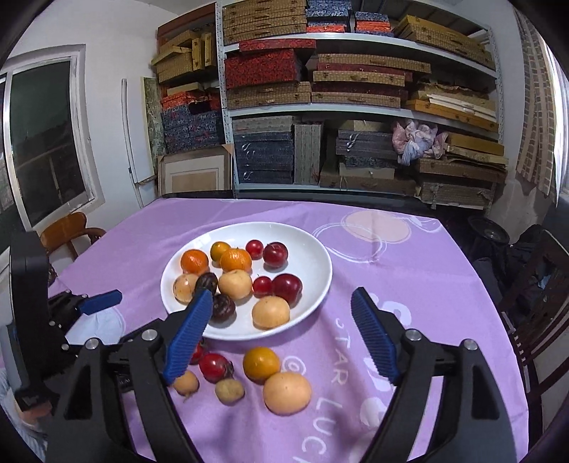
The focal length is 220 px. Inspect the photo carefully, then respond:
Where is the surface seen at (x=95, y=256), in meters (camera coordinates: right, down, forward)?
(-0.490, 0.058, 0.419)

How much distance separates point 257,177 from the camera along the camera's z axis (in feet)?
4.784

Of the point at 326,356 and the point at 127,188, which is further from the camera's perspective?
the point at 127,188

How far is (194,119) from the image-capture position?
1376 mm

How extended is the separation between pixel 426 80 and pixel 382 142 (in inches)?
25.10

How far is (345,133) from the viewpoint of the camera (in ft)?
3.848

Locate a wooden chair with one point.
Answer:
(68, 232)

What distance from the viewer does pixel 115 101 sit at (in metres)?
0.970

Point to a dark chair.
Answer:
(533,303)

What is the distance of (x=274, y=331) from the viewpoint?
217 mm

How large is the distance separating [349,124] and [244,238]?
1122 mm

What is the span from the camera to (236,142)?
136.4cm

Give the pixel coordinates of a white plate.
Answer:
(317, 256)

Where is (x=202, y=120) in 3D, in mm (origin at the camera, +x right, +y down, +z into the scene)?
(-576, -836, 1370)

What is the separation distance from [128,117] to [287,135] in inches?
46.01

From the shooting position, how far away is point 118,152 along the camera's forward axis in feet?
3.742

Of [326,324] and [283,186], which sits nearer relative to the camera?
[326,324]

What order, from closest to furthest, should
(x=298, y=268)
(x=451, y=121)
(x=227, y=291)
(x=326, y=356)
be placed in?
1. (x=326, y=356)
2. (x=227, y=291)
3. (x=298, y=268)
4. (x=451, y=121)

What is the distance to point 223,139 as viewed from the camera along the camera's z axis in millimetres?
1413

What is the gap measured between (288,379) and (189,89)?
186.1cm
